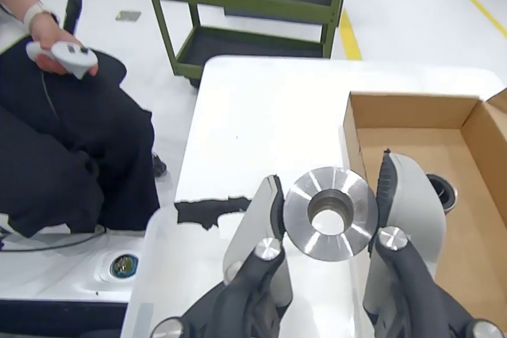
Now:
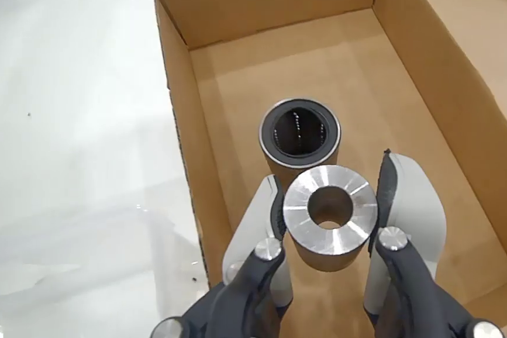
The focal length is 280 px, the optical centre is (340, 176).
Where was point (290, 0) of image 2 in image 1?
[416, 115]
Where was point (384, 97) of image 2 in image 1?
[465, 186]
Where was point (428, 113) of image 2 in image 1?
[493, 202]
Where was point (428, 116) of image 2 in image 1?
[492, 204]
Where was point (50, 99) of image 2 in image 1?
[252, 132]
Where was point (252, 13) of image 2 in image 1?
[392, 117]
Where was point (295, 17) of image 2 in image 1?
[413, 124]
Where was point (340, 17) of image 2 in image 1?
[440, 130]
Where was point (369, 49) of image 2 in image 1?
[457, 154]
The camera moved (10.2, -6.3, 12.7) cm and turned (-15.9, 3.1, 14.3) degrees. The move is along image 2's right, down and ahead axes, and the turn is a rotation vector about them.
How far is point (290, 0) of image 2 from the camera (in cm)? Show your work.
Same point in image 1: (416, 115)
Lens distortion: small
Without the rotation = (416, 115) rotated by (15.9, -3.1, -14.3) degrees = (378, 10)
Parallax in x = 378 − 290 = 88 px
Pixels from centre = 378 − 340 = 38 px
Depth = (focal length × move right − pixels from centre × move ahead) / parallax = (280 × 10.2 − 38 × 12.7) / 88 = (2856 − 482.6) / 88 = 2373.4 / 88 = 27.0 cm
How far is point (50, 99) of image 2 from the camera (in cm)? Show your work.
Same point in image 1: (252, 132)
Lens distortion: too large to triangulate
Estimated depth ≈ 25.4 cm
